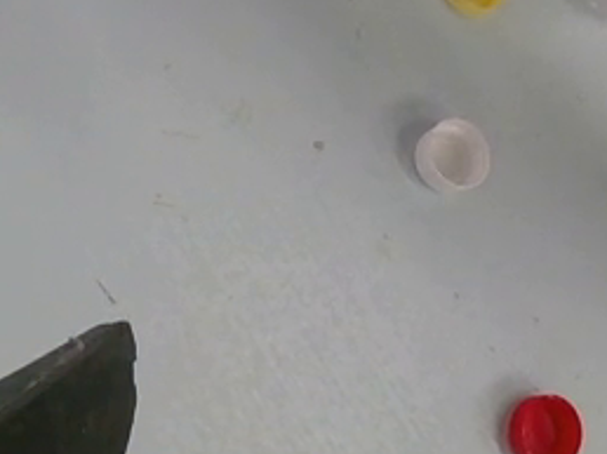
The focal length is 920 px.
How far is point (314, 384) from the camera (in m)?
0.357
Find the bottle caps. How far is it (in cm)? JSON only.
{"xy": [452, 151], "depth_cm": 40.7}
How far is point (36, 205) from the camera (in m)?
0.322
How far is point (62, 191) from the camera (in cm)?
32.7
